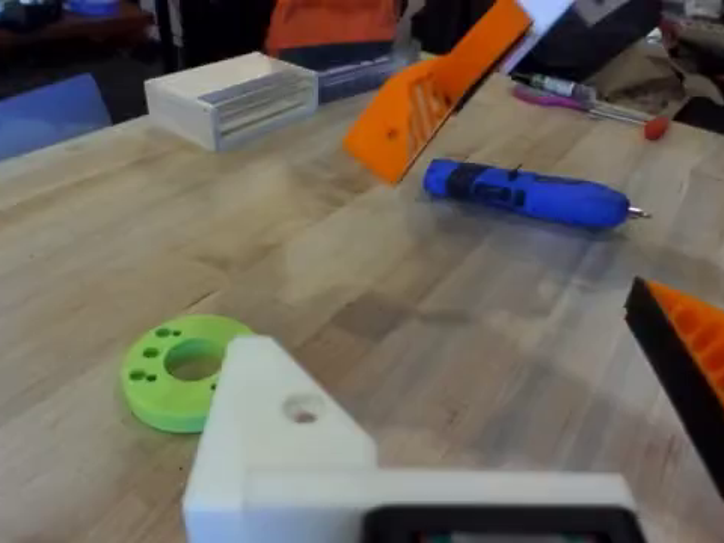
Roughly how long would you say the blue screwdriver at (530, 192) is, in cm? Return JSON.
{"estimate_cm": 22}

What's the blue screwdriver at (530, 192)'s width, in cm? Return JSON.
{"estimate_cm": 4}

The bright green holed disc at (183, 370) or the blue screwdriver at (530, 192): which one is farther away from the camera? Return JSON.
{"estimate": "blue screwdriver"}

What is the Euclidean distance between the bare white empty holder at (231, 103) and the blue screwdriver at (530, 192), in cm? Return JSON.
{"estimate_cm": 35}

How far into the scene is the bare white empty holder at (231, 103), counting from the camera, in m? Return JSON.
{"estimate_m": 0.63}

